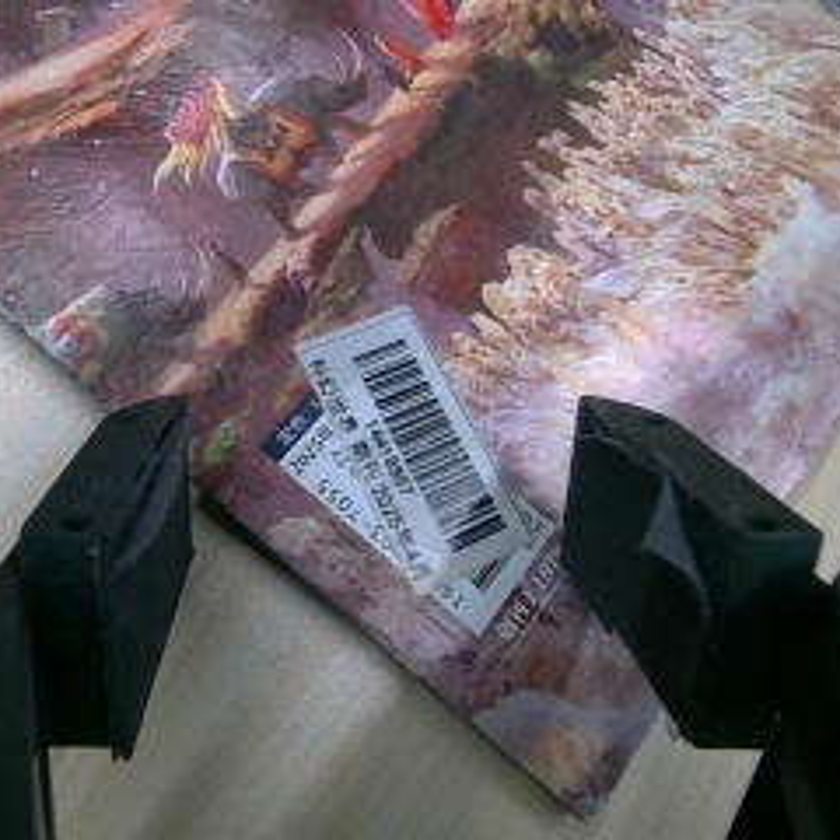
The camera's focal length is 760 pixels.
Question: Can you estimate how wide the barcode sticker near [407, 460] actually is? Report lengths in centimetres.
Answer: 2.0 cm

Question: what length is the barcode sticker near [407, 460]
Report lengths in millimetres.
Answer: 42 mm

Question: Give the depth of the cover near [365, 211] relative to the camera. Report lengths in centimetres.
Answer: 13.0 cm

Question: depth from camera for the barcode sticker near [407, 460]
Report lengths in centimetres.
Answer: 11.6 cm

